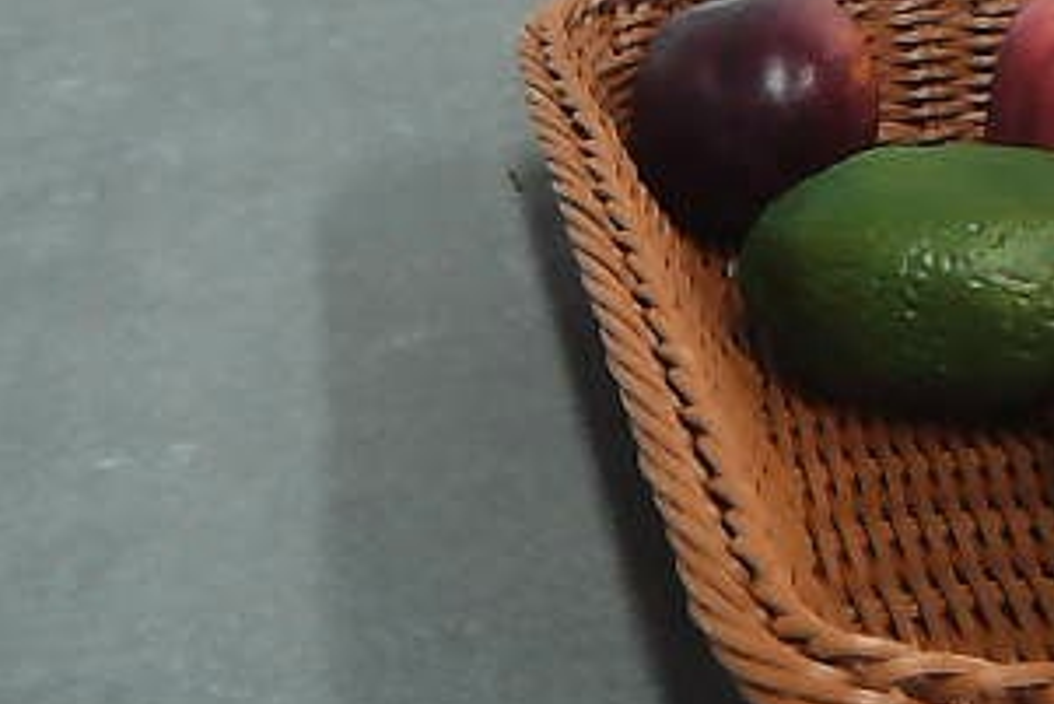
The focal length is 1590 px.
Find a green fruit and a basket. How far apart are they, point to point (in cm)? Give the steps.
Green fruit: at (950, 281), depth ≈ 31.1 cm
Basket: at (894, 579), depth ≈ 30.0 cm
Gap across the image ≈ 5.9 cm
Depth gap = 31.1 − 30.0 = 1.1 cm
Distance = √(gap across the image² + depth gap²) = √(5.9² + 1.1²) = 6.0 cm
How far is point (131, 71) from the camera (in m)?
0.593
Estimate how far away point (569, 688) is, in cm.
29.7
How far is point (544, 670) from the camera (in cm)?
30.2
